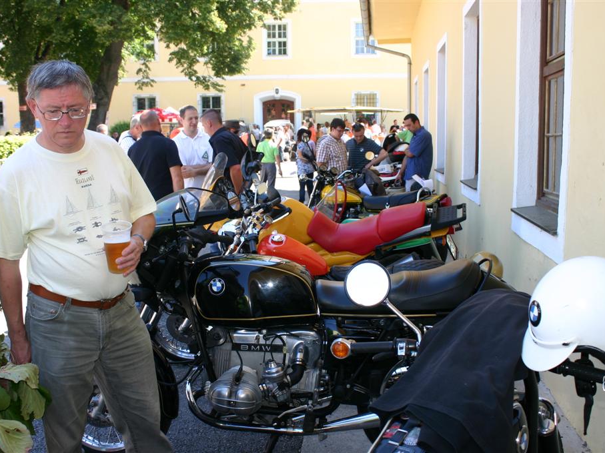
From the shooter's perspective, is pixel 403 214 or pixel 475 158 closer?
pixel 403 214

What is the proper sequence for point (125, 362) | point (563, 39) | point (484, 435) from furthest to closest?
point (563, 39) → point (125, 362) → point (484, 435)

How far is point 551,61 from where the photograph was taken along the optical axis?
435 cm

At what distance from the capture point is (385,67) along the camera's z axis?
33538mm

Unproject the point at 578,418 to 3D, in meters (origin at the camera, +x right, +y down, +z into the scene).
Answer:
(1.36, 0.94, 3.19)

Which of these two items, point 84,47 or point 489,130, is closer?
point 489,130

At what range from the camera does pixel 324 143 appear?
1005 centimetres

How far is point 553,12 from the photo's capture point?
4.37 meters

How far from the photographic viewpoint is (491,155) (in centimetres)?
548

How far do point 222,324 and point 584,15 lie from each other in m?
2.23

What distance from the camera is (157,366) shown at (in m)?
3.04

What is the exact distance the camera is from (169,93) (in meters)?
34.6

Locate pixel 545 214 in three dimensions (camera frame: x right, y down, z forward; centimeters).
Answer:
(155, -7, 412)

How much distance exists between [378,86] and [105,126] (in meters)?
23.3

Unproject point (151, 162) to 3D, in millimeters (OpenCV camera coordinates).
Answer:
(-1393, -595, 5917)

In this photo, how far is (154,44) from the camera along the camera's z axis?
34321mm

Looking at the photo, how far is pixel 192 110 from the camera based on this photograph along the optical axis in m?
7.37

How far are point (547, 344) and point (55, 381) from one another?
5.34ft

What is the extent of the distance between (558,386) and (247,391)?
72.3 inches

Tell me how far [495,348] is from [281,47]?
33840 mm

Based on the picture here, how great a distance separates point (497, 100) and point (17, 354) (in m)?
4.29

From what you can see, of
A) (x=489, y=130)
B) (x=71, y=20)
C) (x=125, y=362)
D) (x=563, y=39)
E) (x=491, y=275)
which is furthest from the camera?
(x=71, y=20)

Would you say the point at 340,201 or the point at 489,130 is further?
the point at 340,201
